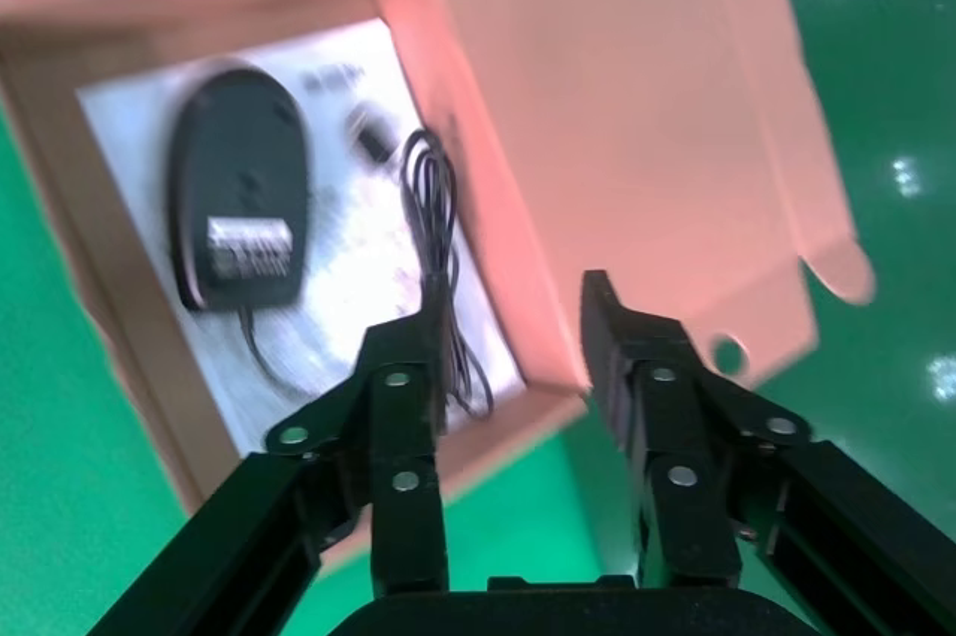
> Which vertical edge of the picture, right or left, is furthest from the box at (97, 218)?
Right
> Compared with the right side of the image, does the left side show more or less of the box at (97, 218)?
More
> After a vertical flip (top swapped with bottom), which half of the image would the mouse be in, right or left?
Left
> In a vertically flipped version of this photo, is the mouse on the right or left?
Left
